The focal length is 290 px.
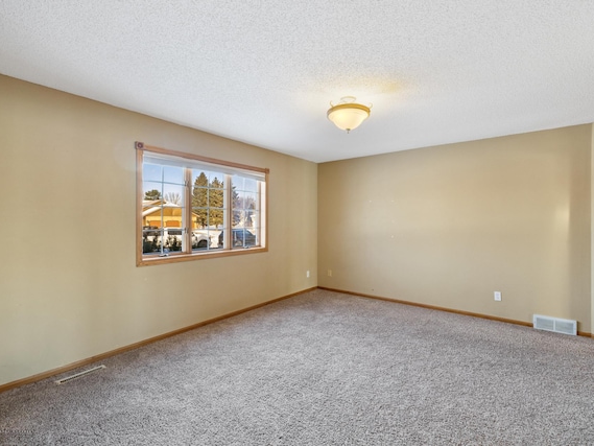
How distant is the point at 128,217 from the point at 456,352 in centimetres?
355

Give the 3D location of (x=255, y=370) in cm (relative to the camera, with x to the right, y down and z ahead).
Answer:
(-36, 128, 258)

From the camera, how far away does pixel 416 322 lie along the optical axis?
3.73 meters

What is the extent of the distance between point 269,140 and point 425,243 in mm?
2764

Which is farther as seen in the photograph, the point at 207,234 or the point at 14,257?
the point at 207,234

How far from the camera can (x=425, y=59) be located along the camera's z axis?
2.00m

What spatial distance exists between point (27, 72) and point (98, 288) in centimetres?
185

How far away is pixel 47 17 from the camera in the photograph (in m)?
1.68

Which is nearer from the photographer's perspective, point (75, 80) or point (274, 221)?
point (75, 80)

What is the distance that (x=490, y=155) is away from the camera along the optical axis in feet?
12.7

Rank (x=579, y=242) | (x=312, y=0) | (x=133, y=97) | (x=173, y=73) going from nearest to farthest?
(x=312, y=0), (x=173, y=73), (x=133, y=97), (x=579, y=242)

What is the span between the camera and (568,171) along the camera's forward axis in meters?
3.34

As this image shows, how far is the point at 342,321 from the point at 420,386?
5.21 ft

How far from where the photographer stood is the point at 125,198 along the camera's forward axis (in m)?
3.03

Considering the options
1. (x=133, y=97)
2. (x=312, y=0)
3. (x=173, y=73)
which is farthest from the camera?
(x=133, y=97)

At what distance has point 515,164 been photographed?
3.68m

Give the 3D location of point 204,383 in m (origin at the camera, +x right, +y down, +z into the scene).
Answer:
(-0.74, 1.28, 2.37)

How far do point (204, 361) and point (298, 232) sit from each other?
283 cm

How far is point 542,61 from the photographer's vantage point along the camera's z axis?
2003 millimetres

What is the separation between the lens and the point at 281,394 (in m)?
2.21

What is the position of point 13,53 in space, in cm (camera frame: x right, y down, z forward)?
(-190, -113, 204)

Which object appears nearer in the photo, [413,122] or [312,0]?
[312,0]

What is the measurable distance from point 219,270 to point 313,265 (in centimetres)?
212
